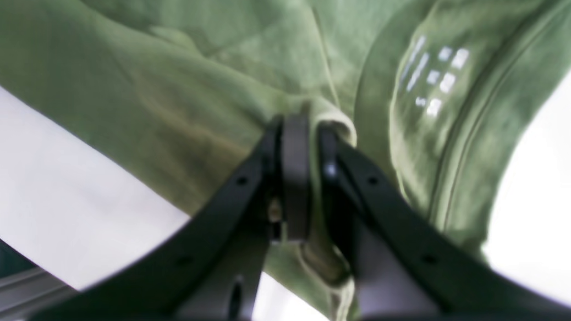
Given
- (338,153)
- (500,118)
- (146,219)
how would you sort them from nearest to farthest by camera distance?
1. (338,153)
2. (500,118)
3. (146,219)

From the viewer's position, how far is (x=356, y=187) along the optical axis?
83 mm

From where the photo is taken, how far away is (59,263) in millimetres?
240

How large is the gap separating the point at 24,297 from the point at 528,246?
1.233 feet

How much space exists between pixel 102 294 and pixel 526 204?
20.2 centimetres

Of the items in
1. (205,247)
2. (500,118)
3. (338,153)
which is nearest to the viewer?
(205,247)

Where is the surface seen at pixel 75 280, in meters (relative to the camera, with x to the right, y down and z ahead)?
(-0.155, 0.089, 0.237)

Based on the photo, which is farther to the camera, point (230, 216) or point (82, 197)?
point (82, 197)

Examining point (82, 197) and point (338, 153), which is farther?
point (82, 197)

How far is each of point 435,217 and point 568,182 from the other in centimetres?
8.3

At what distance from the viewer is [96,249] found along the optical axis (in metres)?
0.232

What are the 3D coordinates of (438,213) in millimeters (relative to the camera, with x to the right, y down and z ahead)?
(79, 27, 151)

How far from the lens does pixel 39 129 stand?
0.759ft

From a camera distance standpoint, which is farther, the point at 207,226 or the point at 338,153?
the point at 338,153

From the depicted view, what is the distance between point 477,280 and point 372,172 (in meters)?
0.041

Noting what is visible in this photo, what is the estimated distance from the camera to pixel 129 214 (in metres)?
0.222

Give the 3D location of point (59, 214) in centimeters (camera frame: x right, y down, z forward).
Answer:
(-16.8, 4.0, 23.8)

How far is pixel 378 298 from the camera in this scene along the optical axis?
0.236ft

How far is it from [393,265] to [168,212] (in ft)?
0.602

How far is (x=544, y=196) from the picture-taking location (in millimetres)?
161

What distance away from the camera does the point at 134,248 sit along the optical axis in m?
0.223

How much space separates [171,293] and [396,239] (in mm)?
44

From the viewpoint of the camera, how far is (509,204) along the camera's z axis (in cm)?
16.1
